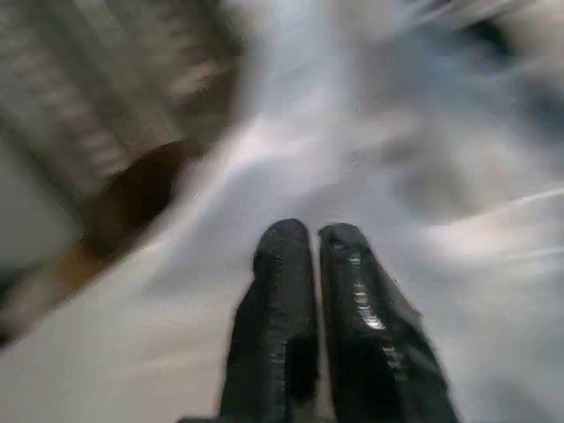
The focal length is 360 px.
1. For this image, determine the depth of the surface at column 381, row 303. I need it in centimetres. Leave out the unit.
6.4
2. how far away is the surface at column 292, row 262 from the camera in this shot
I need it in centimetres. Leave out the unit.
7.5
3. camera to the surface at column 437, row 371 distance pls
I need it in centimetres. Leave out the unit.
6.3
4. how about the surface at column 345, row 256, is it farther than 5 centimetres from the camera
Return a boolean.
true
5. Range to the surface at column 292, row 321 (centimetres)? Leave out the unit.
6.2
